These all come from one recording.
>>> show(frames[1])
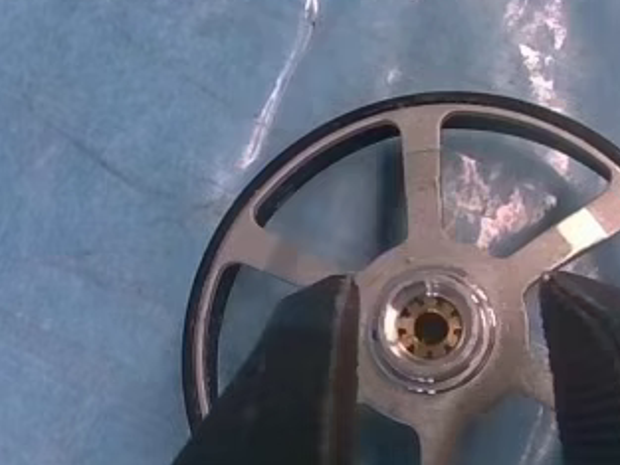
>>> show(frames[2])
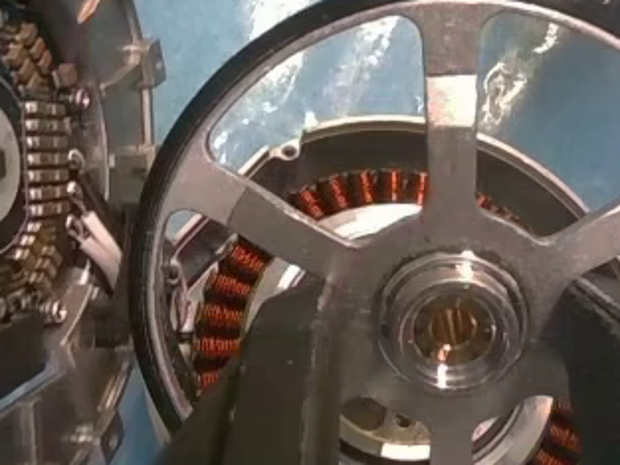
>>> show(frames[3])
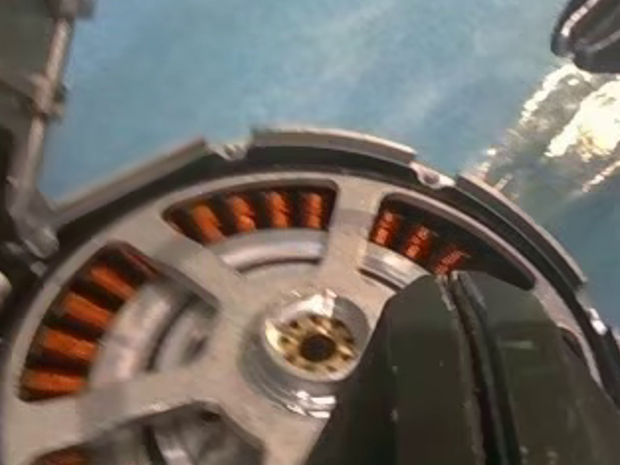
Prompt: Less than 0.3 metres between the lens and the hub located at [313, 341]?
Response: Yes.

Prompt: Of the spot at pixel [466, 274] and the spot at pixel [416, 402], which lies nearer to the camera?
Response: The spot at pixel [416, 402], I think.

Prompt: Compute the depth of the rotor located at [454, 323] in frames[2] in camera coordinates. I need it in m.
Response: The rotor located at [454, 323] in frames[2] sits about 0.092 metres away.

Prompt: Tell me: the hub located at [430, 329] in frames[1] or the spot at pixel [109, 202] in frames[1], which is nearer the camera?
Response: The hub located at [430, 329] in frames[1], it seems.

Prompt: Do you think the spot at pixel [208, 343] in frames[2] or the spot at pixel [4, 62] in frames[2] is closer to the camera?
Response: The closer one is the spot at pixel [4, 62] in frames[2].

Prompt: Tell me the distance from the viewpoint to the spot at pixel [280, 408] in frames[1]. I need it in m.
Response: 0.070 metres, roughly.

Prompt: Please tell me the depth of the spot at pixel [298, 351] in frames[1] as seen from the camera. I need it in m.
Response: 0.077 metres.

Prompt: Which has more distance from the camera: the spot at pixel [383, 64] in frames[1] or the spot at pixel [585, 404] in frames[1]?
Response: The spot at pixel [383, 64] in frames[1], by depth.

